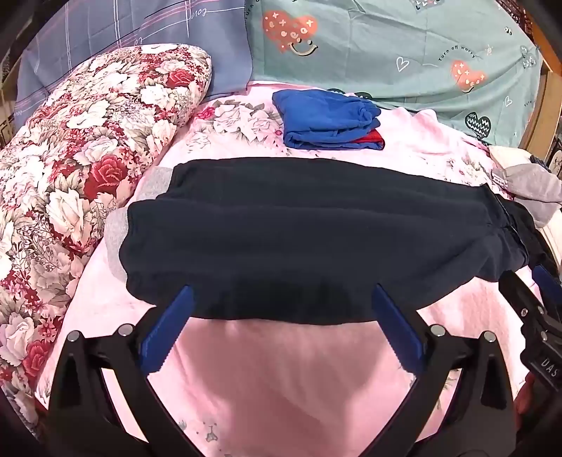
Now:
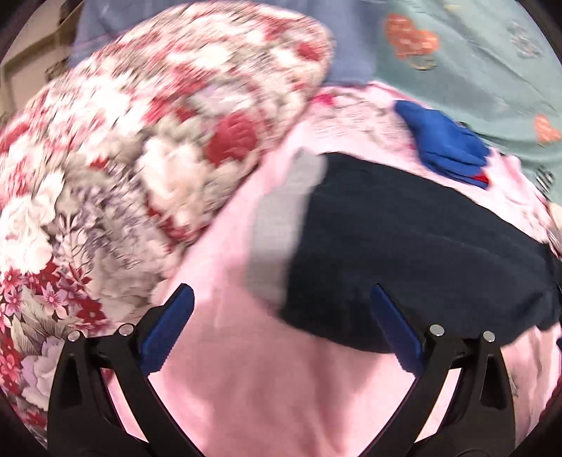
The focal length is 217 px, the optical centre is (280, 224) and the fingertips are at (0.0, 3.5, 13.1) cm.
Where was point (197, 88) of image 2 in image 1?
[80, 146]
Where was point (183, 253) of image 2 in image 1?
[84, 261]
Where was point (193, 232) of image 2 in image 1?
[84, 245]
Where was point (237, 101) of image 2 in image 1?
[105, 147]
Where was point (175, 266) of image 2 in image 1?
[79, 270]
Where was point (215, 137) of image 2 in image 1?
[87, 181]
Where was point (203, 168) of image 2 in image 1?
[80, 204]
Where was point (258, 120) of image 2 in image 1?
[122, 156]
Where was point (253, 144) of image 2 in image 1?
[122, 175]
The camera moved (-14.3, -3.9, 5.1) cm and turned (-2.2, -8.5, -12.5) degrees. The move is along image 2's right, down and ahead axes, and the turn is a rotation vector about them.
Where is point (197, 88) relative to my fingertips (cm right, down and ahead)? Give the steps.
In image 1: (80, 146)
Lens distortion: too large to triangulate
Depth by eye ≈ 16.9 cm
Right of the camera ≈ -8.0 cm
Down from the camera ≈ -13.2 cm
From the fingertips = (right, down, depth) − fingertips = (-8.0, -13.2, 16.9) − (0.0, 3.5, 13.1) = (-8.0, -16.7, 3.8) cm
Would the fingertips close on that exact spot? no
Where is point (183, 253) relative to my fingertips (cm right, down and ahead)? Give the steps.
In image 1: (84, 261)
Lens distortion: too large to triangulate
Depth by eye ≈ 17.8 cm
Right of the camera ≈ -8.6 cm
Down from the camera ≈ 2.6 cm
From the fingertips = (right, down, depth) − fingertips = (-8.6, 2.6, 17.8) − (0.0, 3.5, 13.1) = (-8.6, -0.9, 4.7) cm
Would the fingertips close on that exact spot? no
